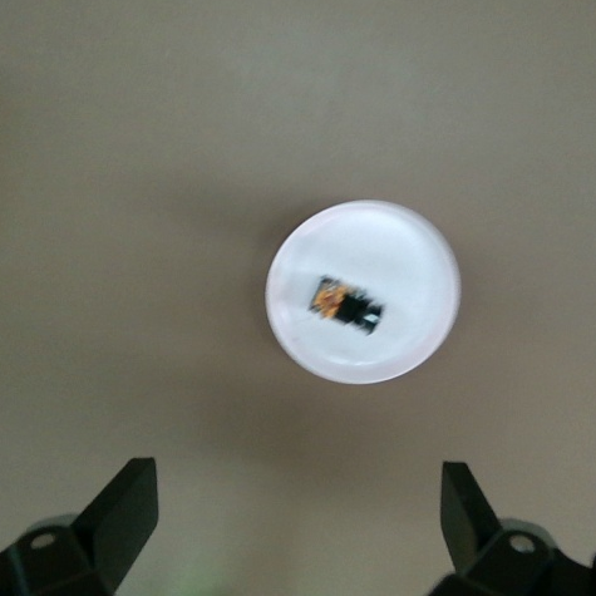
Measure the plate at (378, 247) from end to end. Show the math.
Real size: about 18.9 cm
Edges: (266, 292), (459, 292)
Apparent size = 459 - 266 = 193 px
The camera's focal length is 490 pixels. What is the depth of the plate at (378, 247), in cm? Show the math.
Depth = focal length * real size / apparent size = 490 * 18.9 / 193 = 48.0 cm
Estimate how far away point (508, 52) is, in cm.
42.7
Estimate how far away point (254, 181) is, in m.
0.46
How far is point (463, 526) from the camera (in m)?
0.12
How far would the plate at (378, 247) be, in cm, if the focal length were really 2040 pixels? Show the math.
Depth = focal length * real size / apparent size = 2040 * 18.9 / 193 = 199.8 cm
